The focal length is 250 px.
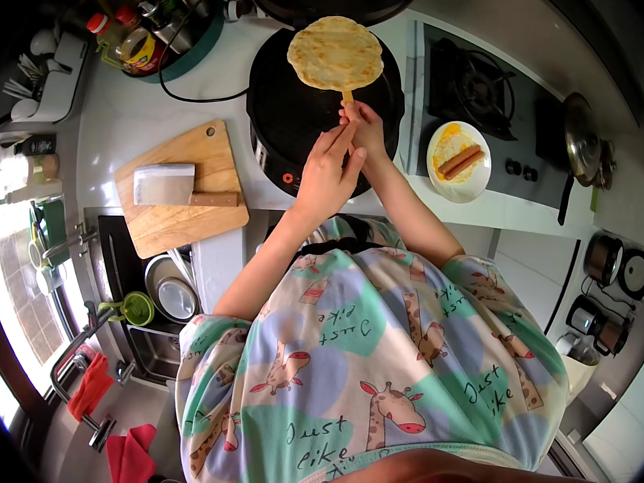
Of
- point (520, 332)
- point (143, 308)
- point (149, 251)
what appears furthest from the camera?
point (143, 308)

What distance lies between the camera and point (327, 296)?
265mm

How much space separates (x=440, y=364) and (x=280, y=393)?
137mm

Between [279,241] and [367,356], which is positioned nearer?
[367,356]

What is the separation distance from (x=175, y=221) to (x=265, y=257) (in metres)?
0.328

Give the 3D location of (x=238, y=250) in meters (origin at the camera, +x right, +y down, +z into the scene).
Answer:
(-0.203, 0.022, 0.578)

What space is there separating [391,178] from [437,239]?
11.8 centimetres

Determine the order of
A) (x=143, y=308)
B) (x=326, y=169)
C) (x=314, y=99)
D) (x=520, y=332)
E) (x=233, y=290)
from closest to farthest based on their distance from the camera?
(x=520, y=332) → (x=326, y=169) → (x=233, y=290) → (x=314, y=99) → (x=143, y=308)

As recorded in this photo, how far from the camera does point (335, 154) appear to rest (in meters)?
0.324

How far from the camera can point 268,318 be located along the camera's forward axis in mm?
257

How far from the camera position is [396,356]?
0.623 feet

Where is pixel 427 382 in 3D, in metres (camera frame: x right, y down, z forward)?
(0.080, 0.111, 0.157)

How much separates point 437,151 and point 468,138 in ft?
0.348

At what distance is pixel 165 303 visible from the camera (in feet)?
2.296

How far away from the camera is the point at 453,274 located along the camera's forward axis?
33.1cm

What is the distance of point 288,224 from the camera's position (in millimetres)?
346

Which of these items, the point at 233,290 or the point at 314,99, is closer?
the point at 233,290

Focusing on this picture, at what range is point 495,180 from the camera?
668 mm

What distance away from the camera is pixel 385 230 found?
18.61 inches

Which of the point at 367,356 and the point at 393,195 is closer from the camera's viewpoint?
the point at 367,356

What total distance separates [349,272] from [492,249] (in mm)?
1795

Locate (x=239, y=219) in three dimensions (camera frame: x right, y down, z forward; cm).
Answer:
(-18.6, -4.9, 53.6)

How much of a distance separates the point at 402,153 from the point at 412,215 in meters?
0.251
